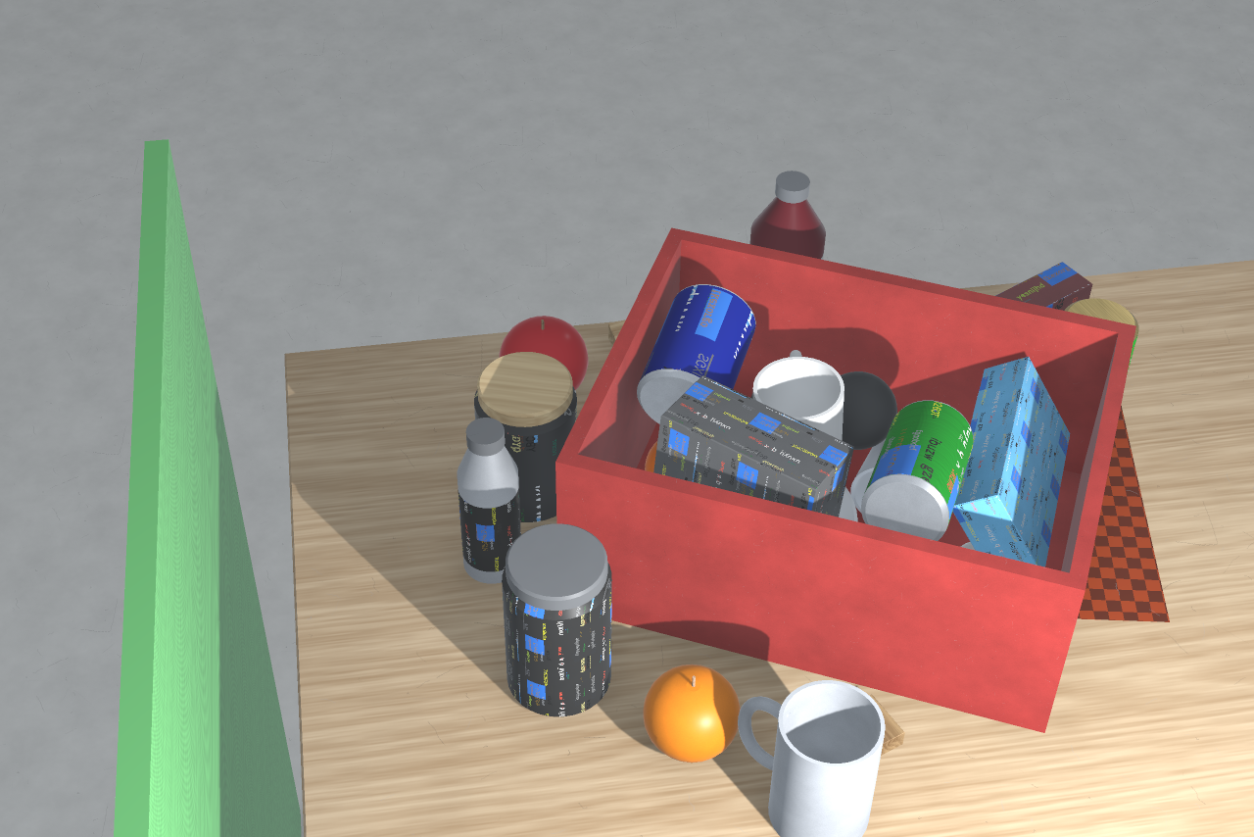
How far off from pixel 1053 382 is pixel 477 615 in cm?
52.5

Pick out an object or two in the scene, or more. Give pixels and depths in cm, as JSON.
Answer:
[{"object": "jar", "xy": [557, 619], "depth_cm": 135.6}, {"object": "bottle", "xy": [487, 501], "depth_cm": 147.2}]

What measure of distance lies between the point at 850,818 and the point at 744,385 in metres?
0.48

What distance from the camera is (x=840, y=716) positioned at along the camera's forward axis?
1.36m

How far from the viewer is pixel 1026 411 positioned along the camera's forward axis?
1.51m

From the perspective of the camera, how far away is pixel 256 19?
3.54 m

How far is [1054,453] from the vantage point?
1545 millimetres

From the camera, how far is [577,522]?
1445 millimetres

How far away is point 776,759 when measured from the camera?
4.361 feet

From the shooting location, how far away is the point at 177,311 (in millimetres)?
1508

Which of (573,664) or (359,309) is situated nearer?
(573,664)

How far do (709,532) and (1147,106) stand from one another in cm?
225.1

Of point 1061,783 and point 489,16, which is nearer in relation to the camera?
point 1061,783

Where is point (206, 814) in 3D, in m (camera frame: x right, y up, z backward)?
(-0.308, -0.290, -1.358)

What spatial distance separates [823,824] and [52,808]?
1.28 meters

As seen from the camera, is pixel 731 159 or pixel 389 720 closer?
pixel 389 720

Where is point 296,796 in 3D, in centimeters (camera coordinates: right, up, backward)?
(-39.8, -45.5, -223.3)

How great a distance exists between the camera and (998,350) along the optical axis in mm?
1571
